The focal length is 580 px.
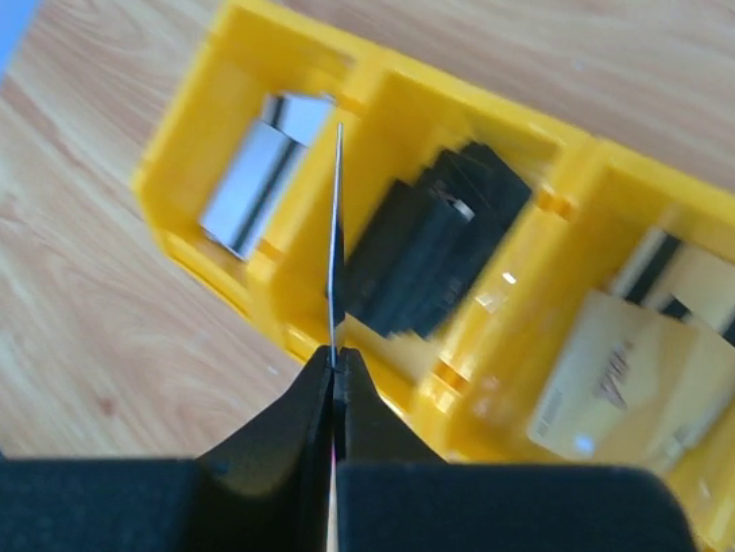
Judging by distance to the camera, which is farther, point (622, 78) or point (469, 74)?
point (469, 74)

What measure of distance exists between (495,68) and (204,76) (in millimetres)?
179

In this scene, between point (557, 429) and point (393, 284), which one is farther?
point (393, 284)

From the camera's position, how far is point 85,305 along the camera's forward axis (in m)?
0.484

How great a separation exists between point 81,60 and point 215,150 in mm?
241

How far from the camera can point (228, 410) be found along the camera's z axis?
1.333 feet

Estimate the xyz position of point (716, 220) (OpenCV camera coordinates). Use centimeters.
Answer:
(14.0, -2.2, 23.3)

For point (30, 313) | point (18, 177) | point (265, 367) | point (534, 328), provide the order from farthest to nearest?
point (18, 177), point (30, 313), point (265, 367), point (534, 328)

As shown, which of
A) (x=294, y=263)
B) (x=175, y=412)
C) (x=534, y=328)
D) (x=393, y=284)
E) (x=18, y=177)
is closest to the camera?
(x=534, y=328)

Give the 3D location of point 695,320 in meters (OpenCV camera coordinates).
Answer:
(0.159, 0.022, 0.281)

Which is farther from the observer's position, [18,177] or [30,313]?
[18,177]

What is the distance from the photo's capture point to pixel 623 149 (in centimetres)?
24.3

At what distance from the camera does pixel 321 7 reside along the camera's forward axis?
42.0cm

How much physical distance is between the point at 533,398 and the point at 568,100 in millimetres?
170

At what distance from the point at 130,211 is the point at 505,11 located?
324 millimetres

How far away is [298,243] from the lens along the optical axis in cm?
31.5

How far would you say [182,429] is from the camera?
42.1 cm

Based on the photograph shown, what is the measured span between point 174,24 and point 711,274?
440 mm

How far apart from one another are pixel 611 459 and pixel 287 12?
297 mm

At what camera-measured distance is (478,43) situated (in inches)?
14.30

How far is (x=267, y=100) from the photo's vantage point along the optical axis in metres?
0.402

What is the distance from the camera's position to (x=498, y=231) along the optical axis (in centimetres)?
32.2

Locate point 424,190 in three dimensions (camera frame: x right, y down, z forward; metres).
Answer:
(0.033, -0.050, 0.345)
